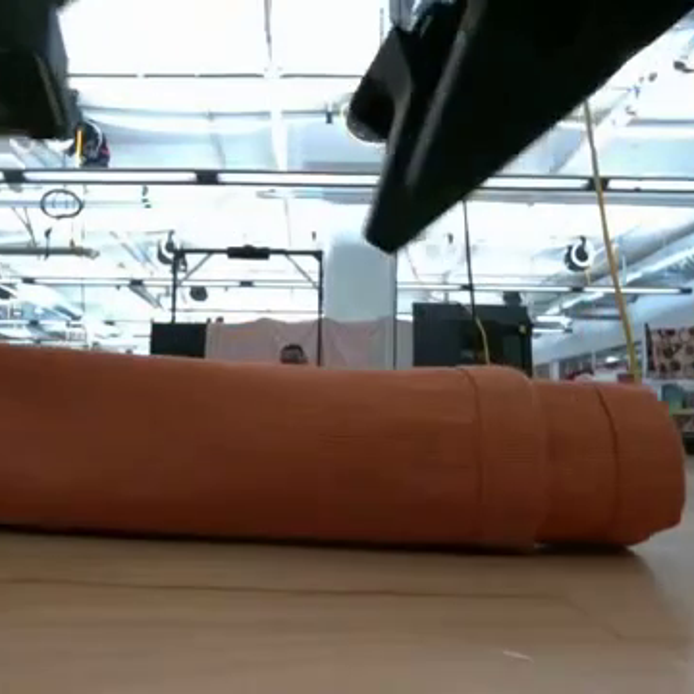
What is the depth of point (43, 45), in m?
0.201
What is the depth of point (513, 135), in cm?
14.2
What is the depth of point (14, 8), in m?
0.197
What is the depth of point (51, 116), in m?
0.229
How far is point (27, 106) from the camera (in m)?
0.223
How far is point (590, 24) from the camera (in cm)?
14.2
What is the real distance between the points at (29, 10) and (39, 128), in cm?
4.4
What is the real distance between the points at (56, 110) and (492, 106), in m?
0.155
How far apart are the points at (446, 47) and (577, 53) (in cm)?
7.1
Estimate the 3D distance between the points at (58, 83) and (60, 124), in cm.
1.4
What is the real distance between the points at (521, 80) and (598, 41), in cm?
1.9
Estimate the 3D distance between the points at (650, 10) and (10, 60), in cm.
18.2
